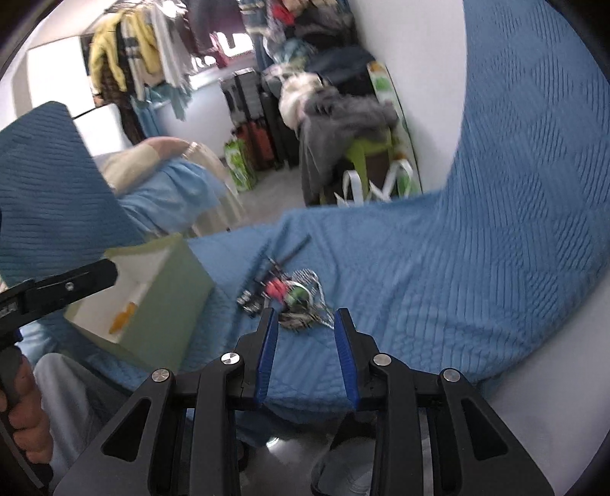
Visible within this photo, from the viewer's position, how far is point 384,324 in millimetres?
263

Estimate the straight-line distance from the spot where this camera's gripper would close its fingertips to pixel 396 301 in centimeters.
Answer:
19.7

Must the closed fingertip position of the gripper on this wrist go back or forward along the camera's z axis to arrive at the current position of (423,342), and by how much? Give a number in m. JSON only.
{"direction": "forward", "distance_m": 0.106}

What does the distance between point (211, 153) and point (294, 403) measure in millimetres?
983

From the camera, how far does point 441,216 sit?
0.38 meters

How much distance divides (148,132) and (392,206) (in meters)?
2.55

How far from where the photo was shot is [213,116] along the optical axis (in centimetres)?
190.9

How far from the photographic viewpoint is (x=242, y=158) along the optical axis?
1.43 m

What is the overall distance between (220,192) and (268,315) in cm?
83.2

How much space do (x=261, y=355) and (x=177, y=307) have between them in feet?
0.83

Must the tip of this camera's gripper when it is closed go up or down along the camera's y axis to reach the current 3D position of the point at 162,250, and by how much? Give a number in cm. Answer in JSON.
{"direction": "up", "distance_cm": 4.4}

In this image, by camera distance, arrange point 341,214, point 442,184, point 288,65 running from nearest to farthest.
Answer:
point 341,214, point 442,184, point 288,65

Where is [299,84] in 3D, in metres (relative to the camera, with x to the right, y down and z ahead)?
(-0.015, -0.914, 1.021)

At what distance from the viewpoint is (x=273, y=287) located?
0.31m

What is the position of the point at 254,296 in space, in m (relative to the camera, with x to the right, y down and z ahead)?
(-0.066, 0.058, 0.317)

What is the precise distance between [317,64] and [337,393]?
136.8 cm

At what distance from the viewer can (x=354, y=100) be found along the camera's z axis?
71.6 centimetres

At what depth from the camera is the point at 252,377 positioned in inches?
2.82

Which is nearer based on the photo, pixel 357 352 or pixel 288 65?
pixel 357 352

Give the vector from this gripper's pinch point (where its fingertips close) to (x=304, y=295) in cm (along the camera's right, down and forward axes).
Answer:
(0.2, 1.6, 17.6)

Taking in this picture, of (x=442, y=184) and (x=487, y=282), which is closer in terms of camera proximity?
(x=487, y=282)

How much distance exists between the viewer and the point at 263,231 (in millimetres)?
447

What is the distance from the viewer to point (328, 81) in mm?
904

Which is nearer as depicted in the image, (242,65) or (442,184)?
(442,184)

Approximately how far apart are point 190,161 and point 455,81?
885mm

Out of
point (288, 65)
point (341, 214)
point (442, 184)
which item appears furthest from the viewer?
point (288, 65)

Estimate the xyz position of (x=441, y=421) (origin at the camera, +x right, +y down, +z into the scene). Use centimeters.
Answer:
(4.4, 5.2, 5.0)
